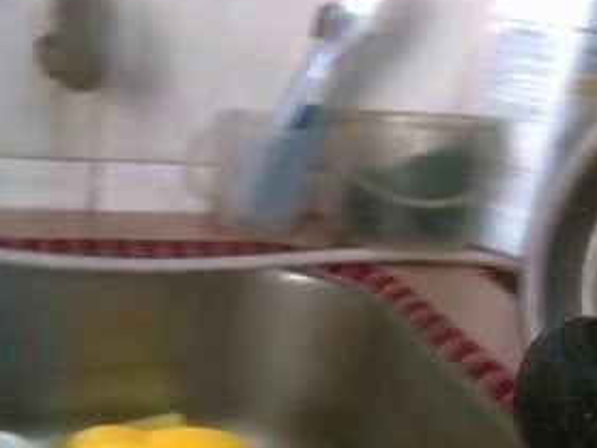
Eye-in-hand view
What's the depth of point (82,174) in this frame (millimeters)? No need to be exact. Spell it out.
Answer:
Six hundred five millimetres.
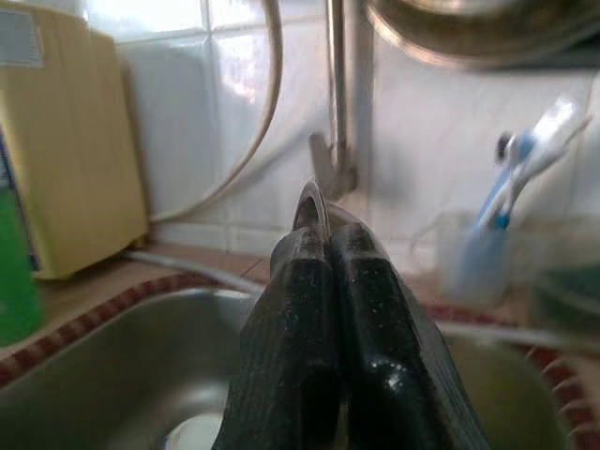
What's the depth of point (472,125) in this frame (millimeters)? No need to be exact. Spell it out.
Answer:
Three hundred sixty-three millimetres.
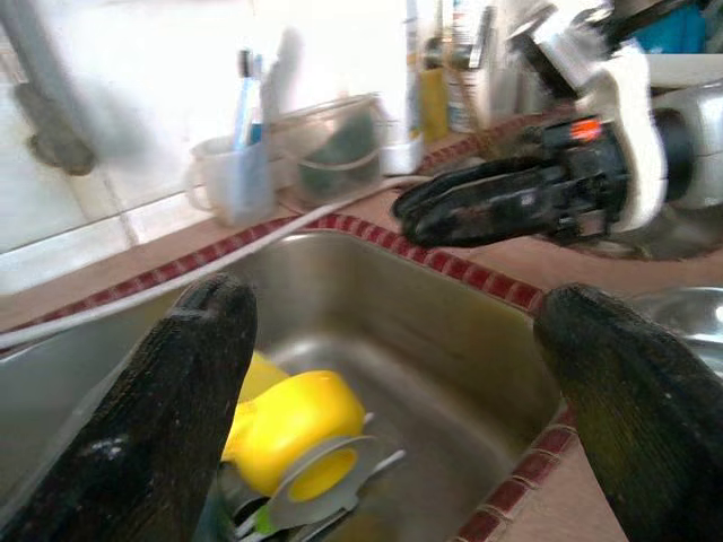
What's the depth of point (219,106) in this frame (millimeters)? No need to be exact. Spell it out.
Answer:
Four hundred sixty-three millimetres.
